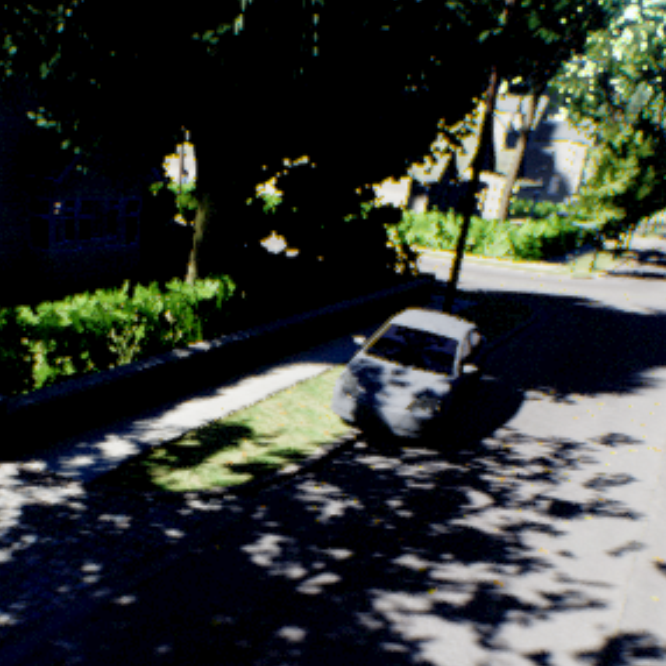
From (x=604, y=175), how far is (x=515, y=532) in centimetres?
3290

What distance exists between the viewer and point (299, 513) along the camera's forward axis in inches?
379

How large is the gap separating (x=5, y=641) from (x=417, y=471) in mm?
7150

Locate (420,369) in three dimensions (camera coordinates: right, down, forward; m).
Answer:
(1.45, 0.71, 13.45)

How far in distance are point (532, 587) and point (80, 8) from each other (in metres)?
12.2

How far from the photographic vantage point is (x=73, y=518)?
8.47 metres

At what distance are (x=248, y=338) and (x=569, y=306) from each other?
1712cm

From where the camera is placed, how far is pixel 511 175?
1865 inches

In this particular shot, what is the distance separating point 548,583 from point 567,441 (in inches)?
222

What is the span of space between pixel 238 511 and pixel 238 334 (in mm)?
6628

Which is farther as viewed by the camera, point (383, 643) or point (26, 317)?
point (26, 317)

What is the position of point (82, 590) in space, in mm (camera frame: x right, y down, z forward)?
(-2544, 2615, 7033)

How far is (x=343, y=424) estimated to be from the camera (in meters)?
13.1

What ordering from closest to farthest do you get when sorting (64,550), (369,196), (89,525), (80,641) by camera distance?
(80,641) → (64,550) → (89,525) → (369,196)

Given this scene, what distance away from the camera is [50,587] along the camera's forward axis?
22.9 feet

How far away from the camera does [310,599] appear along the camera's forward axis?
7621 millimetres

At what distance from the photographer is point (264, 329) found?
54.0 ft

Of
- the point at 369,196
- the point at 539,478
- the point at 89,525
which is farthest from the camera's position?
the point at 369,196

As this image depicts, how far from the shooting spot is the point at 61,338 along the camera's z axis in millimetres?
11105

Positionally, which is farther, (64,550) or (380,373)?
(380,373)

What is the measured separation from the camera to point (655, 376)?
793 inches

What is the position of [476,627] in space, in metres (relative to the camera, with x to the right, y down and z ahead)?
(1.49, 3.06, 7.63)

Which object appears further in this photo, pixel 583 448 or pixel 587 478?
pixel 583 448
